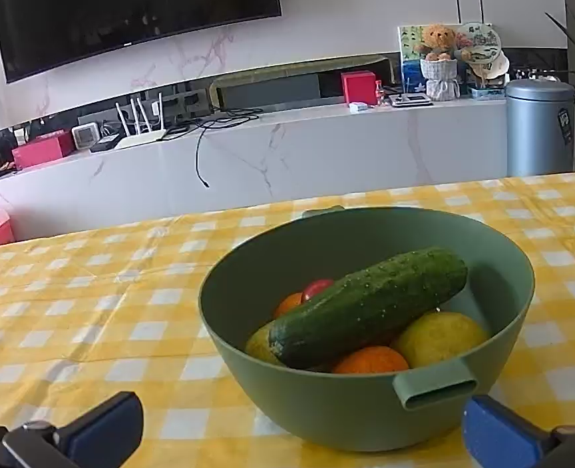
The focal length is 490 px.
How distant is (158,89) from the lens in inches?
77.99

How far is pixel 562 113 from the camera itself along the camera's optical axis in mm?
1434

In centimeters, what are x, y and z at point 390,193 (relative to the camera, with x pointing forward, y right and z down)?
(63.4, 13.3, -5.4)

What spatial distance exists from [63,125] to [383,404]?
7.232 ft

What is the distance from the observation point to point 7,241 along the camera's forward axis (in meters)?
1.910

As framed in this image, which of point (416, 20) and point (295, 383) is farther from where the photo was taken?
point (416, 20)

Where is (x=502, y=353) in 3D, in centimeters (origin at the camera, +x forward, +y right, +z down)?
(21.8, 10.3, 5.6)

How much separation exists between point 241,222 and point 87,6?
5.376 ft

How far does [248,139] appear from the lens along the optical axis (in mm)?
1786

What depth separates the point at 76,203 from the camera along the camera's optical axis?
6.220 feet

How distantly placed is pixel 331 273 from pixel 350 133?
4.790 ft

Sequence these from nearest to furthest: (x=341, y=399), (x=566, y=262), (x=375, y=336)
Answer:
(x=341, y=399)
(x=375, y=336)
(x=566, y=262)

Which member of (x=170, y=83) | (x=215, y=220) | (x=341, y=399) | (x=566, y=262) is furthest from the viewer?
(x=170, y=83)

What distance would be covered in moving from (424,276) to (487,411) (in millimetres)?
174

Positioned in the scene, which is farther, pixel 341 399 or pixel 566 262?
pixel 566 262

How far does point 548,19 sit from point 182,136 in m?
1.574

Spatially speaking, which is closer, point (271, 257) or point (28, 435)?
point (28, 435)

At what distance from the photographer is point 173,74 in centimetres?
195.3

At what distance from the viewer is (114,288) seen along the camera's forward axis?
1.650ft

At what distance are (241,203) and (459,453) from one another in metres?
1.665

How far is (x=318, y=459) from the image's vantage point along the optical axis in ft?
0.847

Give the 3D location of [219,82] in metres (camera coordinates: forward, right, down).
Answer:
(1.977, -0.277, -0.623)

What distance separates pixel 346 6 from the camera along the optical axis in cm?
181.5
